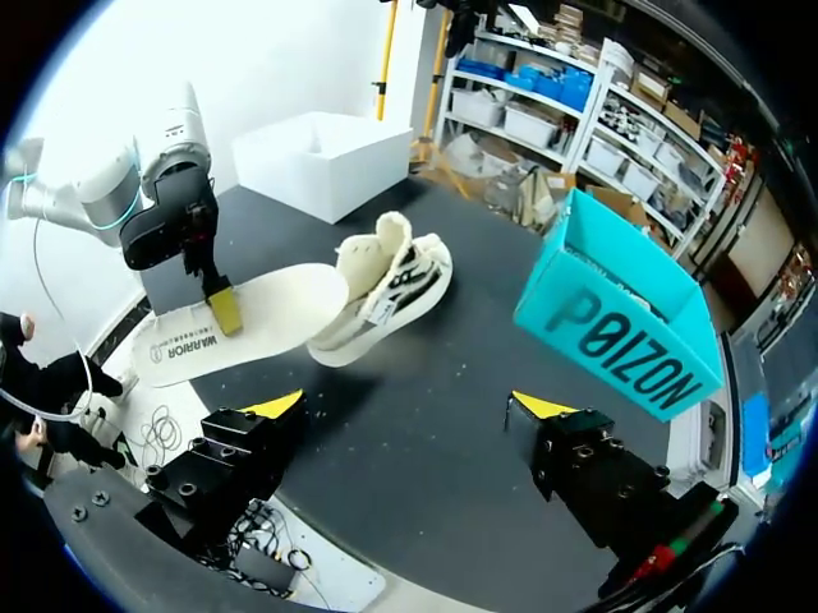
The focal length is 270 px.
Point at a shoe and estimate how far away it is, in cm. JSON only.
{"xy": [399, 275], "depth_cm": 30.9}
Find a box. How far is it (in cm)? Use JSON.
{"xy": [304, 160], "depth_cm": 42.1}
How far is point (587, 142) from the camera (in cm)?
141.3
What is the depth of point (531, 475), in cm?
25.9
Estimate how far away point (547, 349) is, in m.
0.381
